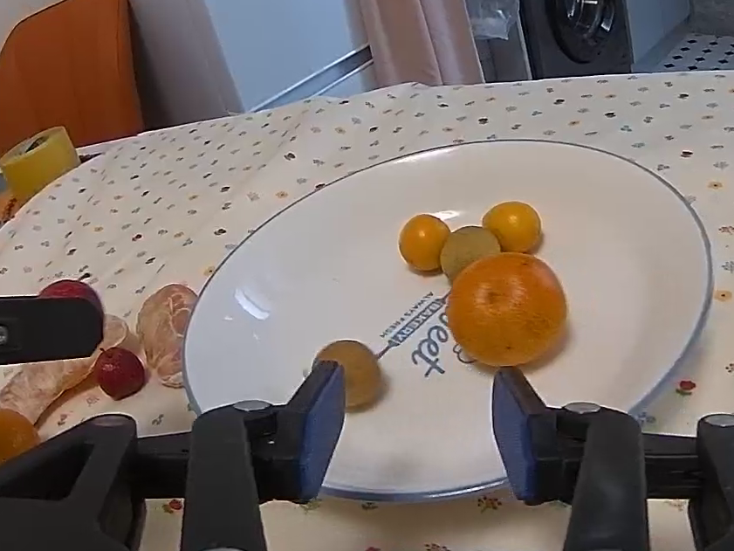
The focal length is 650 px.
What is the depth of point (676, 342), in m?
0.189
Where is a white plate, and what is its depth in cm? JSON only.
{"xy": [321, 273], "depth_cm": 30.9}
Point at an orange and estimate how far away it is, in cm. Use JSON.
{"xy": [506, 309], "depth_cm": 22.2}
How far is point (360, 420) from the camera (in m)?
0.236
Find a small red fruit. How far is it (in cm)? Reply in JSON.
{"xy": [118, 368], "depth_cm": 28.1}
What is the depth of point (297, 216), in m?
0.320
